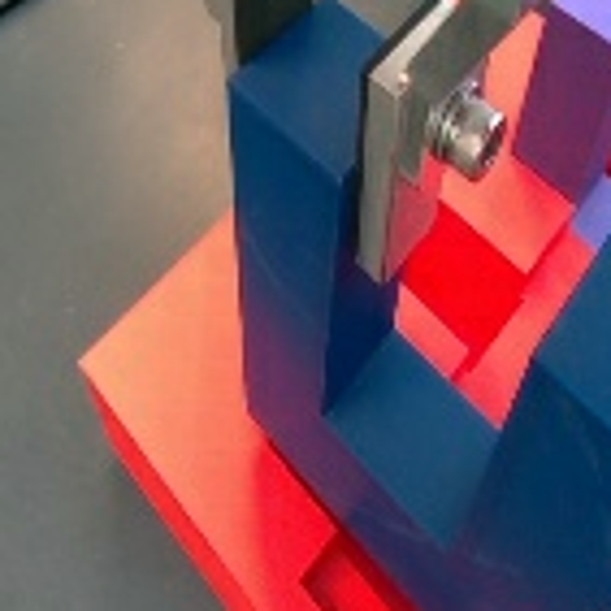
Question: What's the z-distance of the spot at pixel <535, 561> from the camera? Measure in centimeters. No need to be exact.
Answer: It's 14 cm away.

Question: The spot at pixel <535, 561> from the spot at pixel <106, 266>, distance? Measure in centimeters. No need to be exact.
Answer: About 23 cm.

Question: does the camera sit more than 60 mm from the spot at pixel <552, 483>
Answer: Yes.

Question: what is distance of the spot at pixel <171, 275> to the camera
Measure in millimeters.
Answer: Looks like 247 mm.

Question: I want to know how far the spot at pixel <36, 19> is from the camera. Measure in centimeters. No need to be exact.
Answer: Depth: 39 cm.

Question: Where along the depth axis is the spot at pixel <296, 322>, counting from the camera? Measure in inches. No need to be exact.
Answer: About 7 in.

